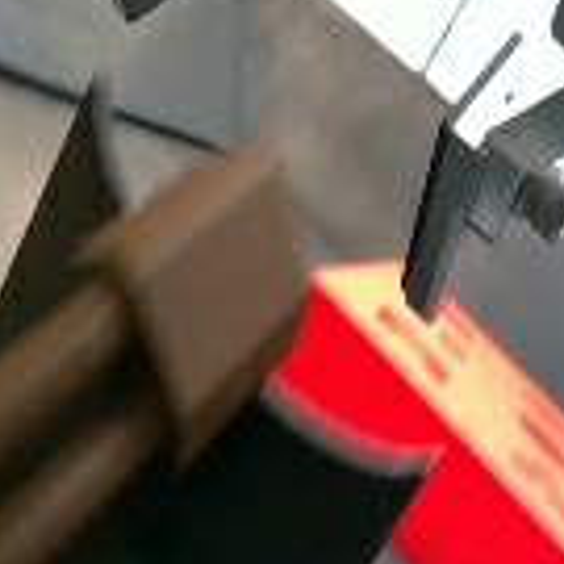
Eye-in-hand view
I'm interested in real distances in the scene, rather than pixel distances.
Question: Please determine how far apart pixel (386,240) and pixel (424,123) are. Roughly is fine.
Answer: approx. 9 cm

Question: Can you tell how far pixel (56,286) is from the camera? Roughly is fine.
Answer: approx. 19 cm

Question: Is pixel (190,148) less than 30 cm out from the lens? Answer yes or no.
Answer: no

